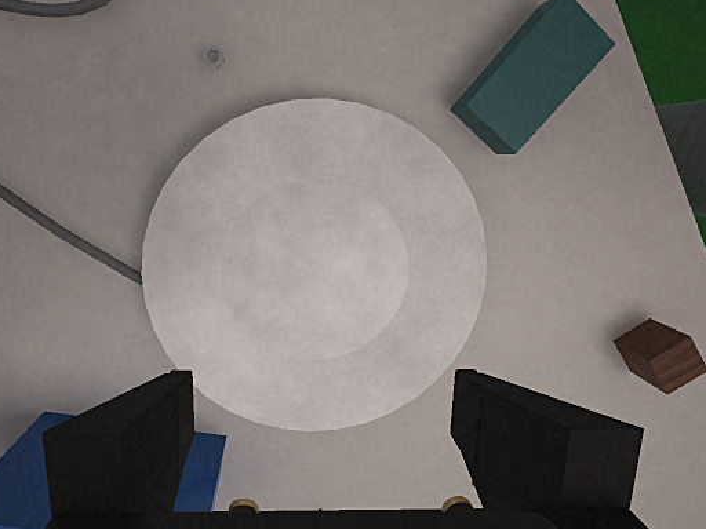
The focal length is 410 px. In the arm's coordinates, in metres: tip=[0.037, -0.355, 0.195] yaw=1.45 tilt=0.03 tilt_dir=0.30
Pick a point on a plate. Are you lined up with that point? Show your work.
Plate: at (315, 265)
Spot straight below the gripper: (304, 276)
Gap right in the picture ≈ 0.006 m
Gap up in the picture ≈ 0.007 m
Picture right, in the arm's axes = (cos(yaw), sin(yaw)) = (cos(1.45), sin(1.45)) = (0.121, 0.993)
Picture up, in the arm's axes = (-sin(yaw), cos(yaw)) = (-0.993, 0.121)
Move = gap right × picture right + gap up × picture up = 0.006 × (0.121, 0.993) + 0.007 × (-0.993, 0.121) = (-0.006, 0.007) m
Goal = tip + move = (0.037, -0.355) + (-0.006, 0.007) = (0.031, -0.348) m
Distance to move = √((-0.006)² + 0.007²) = 0.009 m
Lined up (within 0.02 m)? 0.009 < 0.02, so yes
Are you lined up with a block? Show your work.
Block: at (532, 75)
Spot straight below the gripper: (304, 276)
Gap right in the picture ≈ 0.111 m
Gap up in the picture ≈ 0.109 m
Picture right, in the arm's axes = (cos(yaw), sin(yaw)) = (cos(1.45), sin(1.45)) = (0.121, 0.993)
Picture up, in the arm's axes = (-sin(yaw), cos(yaw)) = (-0.993, 0.121)
Move = gap right × picture right + gap up × picture up = 0.111 × (0.121, 0.993) + 0.109 × (-0.993, 0.121) = (-0.095, 0.123) m
Goal = tip + move = (0.037, -0.355) + (-0.095, 0.123) = (-0.058, -0.232) m
Distance to move = √((-0.095)² + 0.123²) = 0.155 m
Lined up (within 0.02 m)? 0.155 ≥ 0.02, so no
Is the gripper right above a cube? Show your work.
Cube: at (661, 356)
Spot straight below the gripper: (304, 276)
Gap right in the picture ≈ 0.201 m
Gap up in the picture ≈ -0.040 m
Picture right, in the arm's axes = (cos(yaw), sin(yaw)) = (cos(1.45), sin(1.45)) = (0.121, 0.993)
Picture up, in the arm's axes = (-sin(yaw), cos(yaw)) = (-0.993, 0.121)
Move = gap right × picture right + gap up × picture up = 0.201 × (0.121, 0.993) + (-0.040) × (-0.993, 0.121) = (0.064, 0.195) m
Goal = tip + move = (0.037, -0.355) + (0.064, 0.195) = (0.101, -0.160) m
Distance to move = √(0.064² + 0.195²) = 0.205 m
Lined up (within 0.02 m)? 0.205 ≥ 0.02, so no
